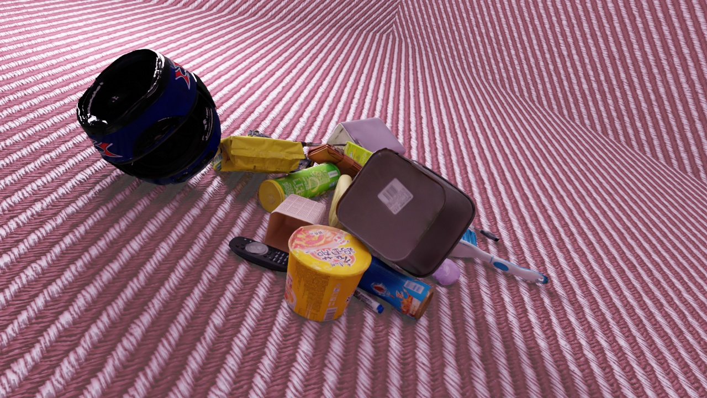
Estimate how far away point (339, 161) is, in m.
1.222
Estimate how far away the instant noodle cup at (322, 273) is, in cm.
83.7
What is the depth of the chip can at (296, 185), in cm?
113.9
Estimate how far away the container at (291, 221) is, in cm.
97.1
